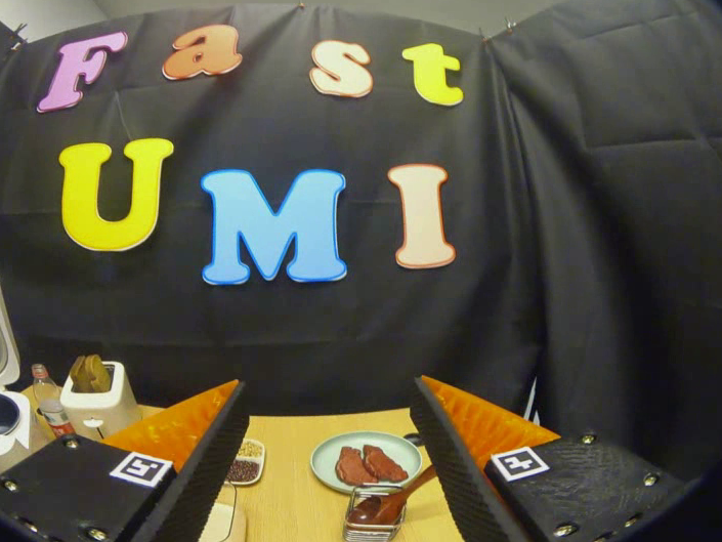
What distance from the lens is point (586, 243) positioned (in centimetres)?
72.4

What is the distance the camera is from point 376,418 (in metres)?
0.691

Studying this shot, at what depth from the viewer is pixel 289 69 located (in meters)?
0.737

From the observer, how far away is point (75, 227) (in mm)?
572

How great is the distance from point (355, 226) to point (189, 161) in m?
0.448

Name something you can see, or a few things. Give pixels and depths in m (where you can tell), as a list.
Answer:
- toaster [98,403]: 0.375 m
- bottle [49,406]
- plate [328,461]: 0.516 m
- chopstick holder [373,519]

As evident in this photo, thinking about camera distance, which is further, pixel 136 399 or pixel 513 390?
pixel 513 390

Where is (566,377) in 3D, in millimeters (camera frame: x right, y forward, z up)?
(548, 703, -325)

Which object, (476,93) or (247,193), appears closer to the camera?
(247,193)

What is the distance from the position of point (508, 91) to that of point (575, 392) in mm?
1090

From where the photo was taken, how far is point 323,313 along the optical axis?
782mm

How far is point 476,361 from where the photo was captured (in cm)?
87.4

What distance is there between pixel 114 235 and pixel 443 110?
100.1 cm

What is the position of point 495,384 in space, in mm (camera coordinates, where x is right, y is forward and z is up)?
(394, 850, -376)

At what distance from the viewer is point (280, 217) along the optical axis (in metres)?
0.742

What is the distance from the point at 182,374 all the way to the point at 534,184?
1.124m

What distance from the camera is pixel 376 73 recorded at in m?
0.818
